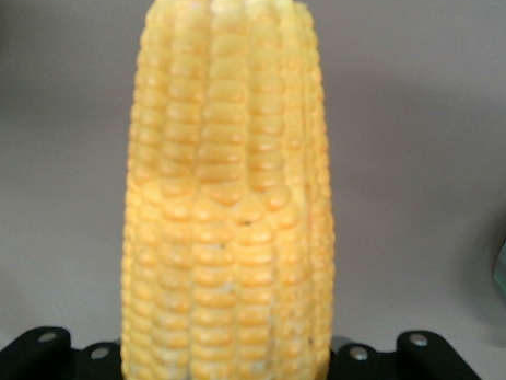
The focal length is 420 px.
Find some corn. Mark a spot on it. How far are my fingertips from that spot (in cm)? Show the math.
Where the fingertips would meet: pixel (245, 314), depth ~ 16.4 cm
Corn: pixel (228, 243), depth ~ 8.7 cm
Ahead = object depth - fingertip depth = 8.7 - 16.4 = -7.7 cm
Right of the fingertips ~ 0.2 cm
Down from the fingertips ~ -4.3 cm
Straight-line distance = sqrt(ahead**2 + right**2 + down**2) = sqrt((-7.7)**2 + 0.2**2 + (-4.3)**2) = 8.8 cm
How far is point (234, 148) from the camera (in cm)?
8.9
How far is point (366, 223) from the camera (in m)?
0.577
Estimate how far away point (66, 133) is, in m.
0.537
